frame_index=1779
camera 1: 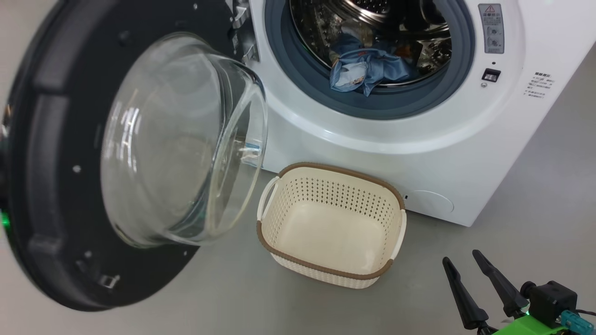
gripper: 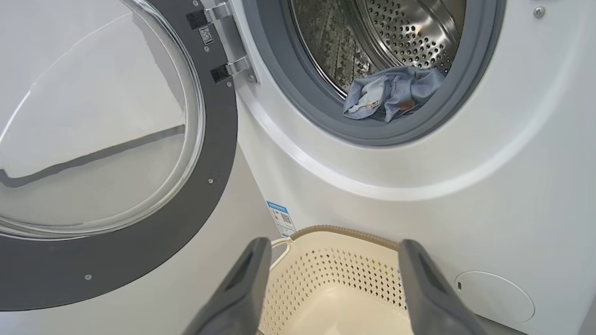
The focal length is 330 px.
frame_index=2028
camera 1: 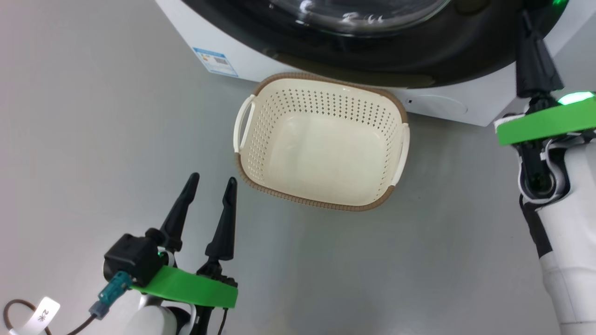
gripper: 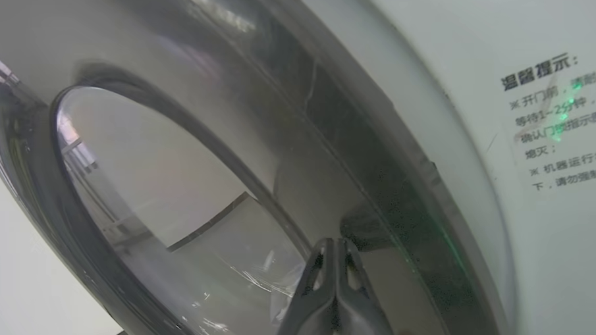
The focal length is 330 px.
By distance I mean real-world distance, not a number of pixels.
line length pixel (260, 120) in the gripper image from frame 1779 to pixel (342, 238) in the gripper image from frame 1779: 24 centimetres
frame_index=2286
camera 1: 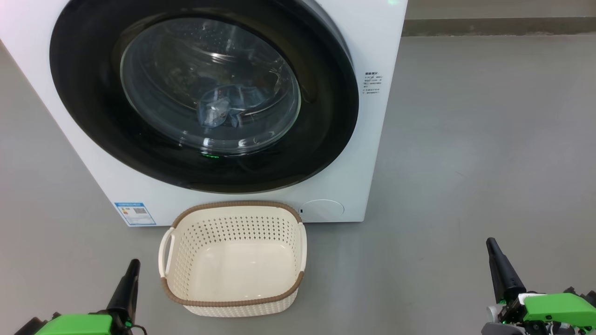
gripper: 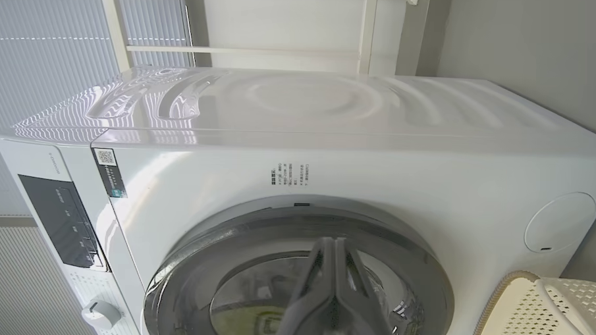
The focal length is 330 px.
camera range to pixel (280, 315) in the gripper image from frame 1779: 55 centimetres
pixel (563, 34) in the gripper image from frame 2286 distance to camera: 52 centimetres
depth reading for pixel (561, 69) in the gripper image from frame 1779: 24 centimetres
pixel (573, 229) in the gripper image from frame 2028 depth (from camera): 9 centimetres
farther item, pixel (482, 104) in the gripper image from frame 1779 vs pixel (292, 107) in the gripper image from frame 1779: Pixel (292, 107) in the gripper image from frame 1779
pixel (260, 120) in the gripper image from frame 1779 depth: 55 centimetres
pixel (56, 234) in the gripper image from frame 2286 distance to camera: 44 centimetres
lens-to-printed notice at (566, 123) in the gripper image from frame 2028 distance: 8 centimetres
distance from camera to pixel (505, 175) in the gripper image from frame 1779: 30 centimetres
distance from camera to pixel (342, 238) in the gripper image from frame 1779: 54 centimetres
